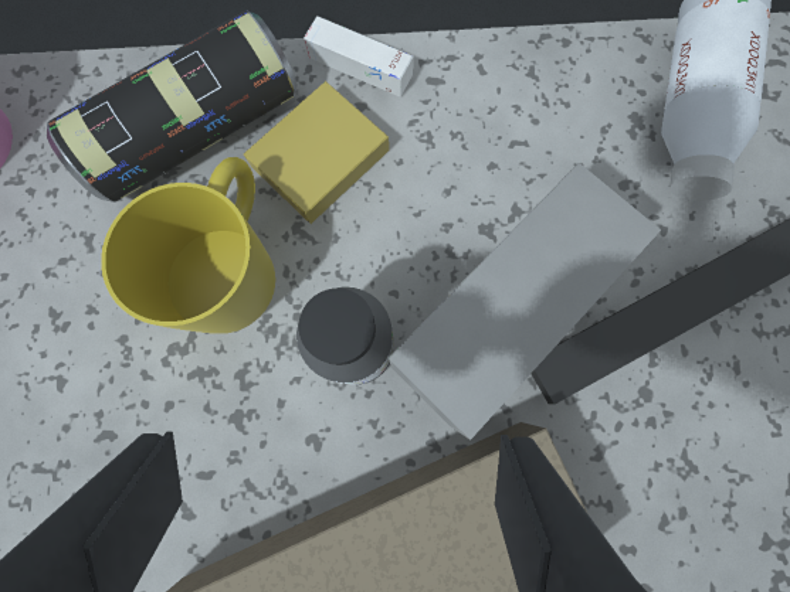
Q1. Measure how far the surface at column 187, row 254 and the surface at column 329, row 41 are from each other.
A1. 15.8 cm

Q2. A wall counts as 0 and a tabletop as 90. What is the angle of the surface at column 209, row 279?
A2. 90°

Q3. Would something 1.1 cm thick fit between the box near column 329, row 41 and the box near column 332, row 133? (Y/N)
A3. Y

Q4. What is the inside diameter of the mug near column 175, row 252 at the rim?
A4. 6.6 cm

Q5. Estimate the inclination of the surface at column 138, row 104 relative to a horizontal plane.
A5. 13°

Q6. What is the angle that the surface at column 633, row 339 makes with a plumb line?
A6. 90°

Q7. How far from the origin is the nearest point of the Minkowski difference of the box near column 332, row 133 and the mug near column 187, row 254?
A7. 0.9 cm

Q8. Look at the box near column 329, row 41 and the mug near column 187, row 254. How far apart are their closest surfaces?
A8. 9.7 cm

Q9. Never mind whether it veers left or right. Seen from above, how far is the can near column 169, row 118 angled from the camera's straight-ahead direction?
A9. 59°

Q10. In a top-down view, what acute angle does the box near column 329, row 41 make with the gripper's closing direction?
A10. 26°

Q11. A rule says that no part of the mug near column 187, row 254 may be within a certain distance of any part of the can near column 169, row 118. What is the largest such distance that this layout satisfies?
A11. 3.2 cm

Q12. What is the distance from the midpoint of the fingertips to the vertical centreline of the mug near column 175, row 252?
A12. 12.2 cm

